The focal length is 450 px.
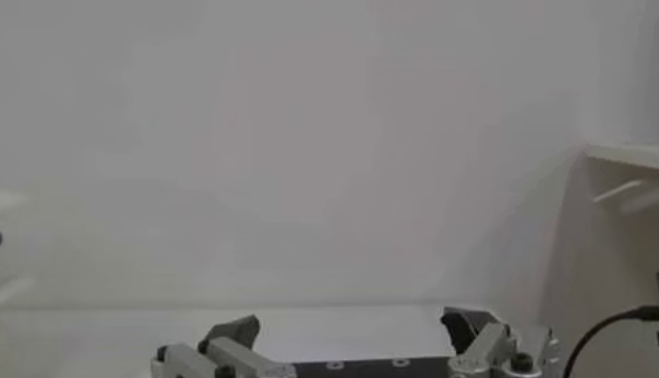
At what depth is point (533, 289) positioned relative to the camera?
627 millimetres

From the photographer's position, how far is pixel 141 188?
0.569 m

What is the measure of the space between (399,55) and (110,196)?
400mm

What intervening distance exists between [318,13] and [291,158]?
0.174 meters

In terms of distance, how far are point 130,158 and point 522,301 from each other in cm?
56.0

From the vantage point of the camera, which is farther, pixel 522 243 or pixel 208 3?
pixel 522 243

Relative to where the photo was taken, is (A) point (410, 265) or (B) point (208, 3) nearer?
(B) point (208, 3)

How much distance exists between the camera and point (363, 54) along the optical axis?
1.819 feet

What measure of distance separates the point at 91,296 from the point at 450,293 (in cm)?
48.7

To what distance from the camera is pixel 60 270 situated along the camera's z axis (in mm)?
583

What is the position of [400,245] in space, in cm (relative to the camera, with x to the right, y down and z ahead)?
(9.6, 7.7, 60.3)

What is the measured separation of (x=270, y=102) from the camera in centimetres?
55.9

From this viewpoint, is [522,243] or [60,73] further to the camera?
[522,243]

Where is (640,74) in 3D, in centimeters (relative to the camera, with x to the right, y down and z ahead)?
(39.3, -14.4, 57.5)

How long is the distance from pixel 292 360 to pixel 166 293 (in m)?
0.226

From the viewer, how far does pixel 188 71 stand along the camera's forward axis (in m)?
0.547

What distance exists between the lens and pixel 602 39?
22.26 inches

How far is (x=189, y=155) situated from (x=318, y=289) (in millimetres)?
243

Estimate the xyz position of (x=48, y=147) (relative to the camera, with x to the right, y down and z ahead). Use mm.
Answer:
(-344, -51, 553)

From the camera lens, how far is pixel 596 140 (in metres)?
0.587

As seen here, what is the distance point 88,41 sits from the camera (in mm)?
535
